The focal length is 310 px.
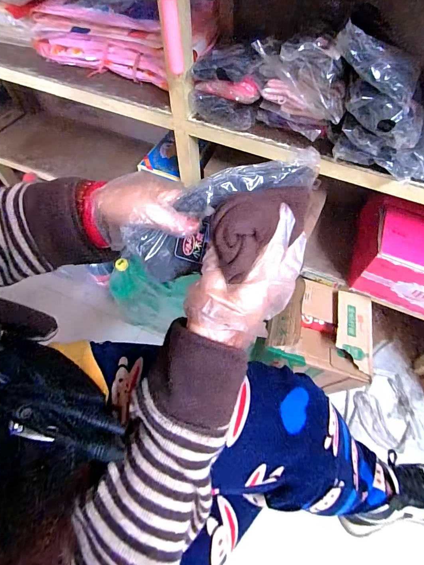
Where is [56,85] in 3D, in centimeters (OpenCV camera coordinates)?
(-31.1, -40.1, 56.4)

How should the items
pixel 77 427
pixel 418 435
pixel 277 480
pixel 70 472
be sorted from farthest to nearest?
pixel 418 435, pixel 277 480, pixel 77 427, pixel 70 472

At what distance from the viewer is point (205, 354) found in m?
0.263

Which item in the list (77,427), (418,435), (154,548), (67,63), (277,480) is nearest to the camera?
(154,548)

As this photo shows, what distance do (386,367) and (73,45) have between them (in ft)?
3.841

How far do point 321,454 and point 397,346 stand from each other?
30.38 inches

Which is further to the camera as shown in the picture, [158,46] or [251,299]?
[158,46]

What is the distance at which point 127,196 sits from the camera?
0.284 meters

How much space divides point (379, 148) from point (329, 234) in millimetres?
324

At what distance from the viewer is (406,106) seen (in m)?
0.321

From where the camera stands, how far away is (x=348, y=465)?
0.476m

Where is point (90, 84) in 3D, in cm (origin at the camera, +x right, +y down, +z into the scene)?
(-23.8, -39.6, 54.8)

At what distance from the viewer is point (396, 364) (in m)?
1.004

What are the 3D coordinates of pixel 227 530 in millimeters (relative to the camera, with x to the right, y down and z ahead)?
(22, 261, 432)

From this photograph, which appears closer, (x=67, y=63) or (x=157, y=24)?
(x=157, y=24)

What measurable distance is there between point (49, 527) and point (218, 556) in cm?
23.2

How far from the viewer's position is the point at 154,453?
26.5 cm

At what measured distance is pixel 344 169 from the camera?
18.12 inches

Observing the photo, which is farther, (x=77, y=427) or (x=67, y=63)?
(x=67, y=63)

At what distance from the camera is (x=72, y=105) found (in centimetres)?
100.7

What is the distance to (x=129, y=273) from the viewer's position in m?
0.830

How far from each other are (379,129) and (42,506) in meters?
0.497

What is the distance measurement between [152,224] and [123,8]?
52.8 centimetres
